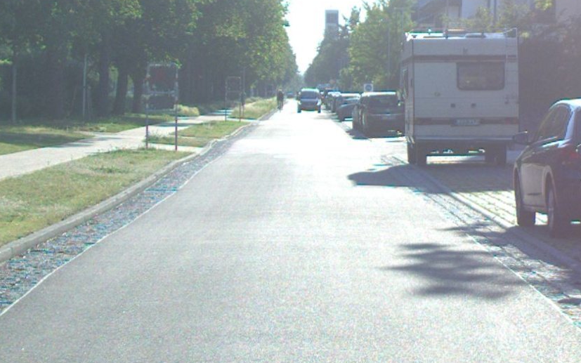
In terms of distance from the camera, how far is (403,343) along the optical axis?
14.2m

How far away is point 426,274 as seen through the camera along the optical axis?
1909 centimetres

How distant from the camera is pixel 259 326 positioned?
15.1 meters

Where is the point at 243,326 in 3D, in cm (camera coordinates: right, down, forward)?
(-30, 90, 1510)

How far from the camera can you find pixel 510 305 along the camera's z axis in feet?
54.8

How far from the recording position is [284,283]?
1798 centimetres

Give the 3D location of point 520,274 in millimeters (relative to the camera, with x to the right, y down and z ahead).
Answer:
(1860, 750, 19461)

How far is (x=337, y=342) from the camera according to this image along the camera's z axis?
14.1 meters

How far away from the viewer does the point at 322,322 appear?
15.3 m

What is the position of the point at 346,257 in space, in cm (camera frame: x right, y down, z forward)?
(49, 66, 2097)

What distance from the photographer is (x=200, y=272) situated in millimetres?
19422

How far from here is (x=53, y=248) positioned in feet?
74.7
